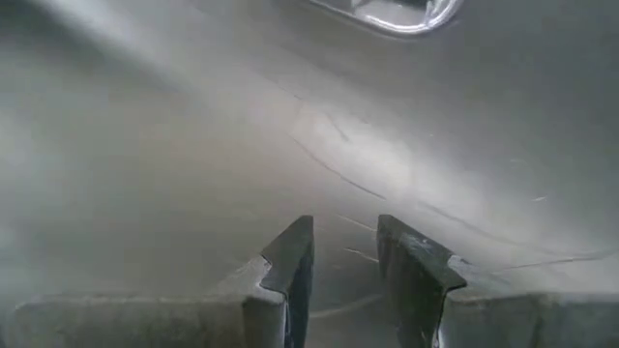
(1) Quick sanity check: the point at (7, 97) more than 200 millimetres out from the camera?
1) No
2) Yes
Solution: 2
(2) Can you measure the point at (531, 270) to the point at (28, 221)?
1) 209 millimetres
2) 300 millimetres
Solution: 2
(3) Any idea how far the point at (529, 128) is from the point at (7, 97)?
1) 357 millimetres
2) 1041 millimetres
3) 209 millimetres
4) 610 millimetres
Solution: 1
